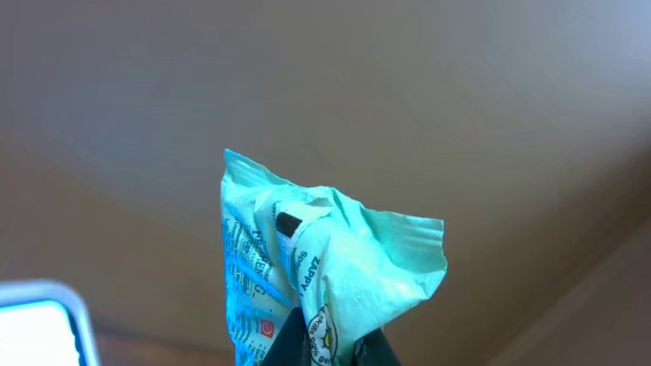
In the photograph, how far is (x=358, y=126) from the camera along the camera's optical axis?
0.29m

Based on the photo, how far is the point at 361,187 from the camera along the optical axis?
12.73 inches

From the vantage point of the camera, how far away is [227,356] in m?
0.39

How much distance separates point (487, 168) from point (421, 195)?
0.08 m

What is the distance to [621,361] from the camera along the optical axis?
1.663ft

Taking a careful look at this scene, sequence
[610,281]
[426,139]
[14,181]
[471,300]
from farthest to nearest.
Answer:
[610,281] → [471,300] → [426,139] → [14,181]

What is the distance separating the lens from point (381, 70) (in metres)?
0.28

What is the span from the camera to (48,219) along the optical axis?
24.3cm

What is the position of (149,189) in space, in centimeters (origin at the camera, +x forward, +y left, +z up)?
(25.6, 12.0, -0.4)

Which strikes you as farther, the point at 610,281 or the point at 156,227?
the point at 610,281

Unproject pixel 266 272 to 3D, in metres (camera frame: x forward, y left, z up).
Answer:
(0.097, 0.015, -0.023)

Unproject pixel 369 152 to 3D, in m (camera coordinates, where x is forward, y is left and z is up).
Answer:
(0.308, -0.036, 0.025)

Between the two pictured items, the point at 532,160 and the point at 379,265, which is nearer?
the point at 379,265

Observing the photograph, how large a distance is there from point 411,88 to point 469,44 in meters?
0.06

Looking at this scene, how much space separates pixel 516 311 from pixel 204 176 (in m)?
0.53

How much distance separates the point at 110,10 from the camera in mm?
198

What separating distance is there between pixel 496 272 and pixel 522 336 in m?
0.21

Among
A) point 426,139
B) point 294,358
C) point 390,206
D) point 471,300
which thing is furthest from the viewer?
point 471,300

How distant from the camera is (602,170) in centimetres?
45.4

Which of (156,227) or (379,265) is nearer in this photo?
(379,265)

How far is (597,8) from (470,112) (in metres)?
0.14

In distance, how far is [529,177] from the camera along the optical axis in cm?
40.8

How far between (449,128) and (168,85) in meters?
0.23
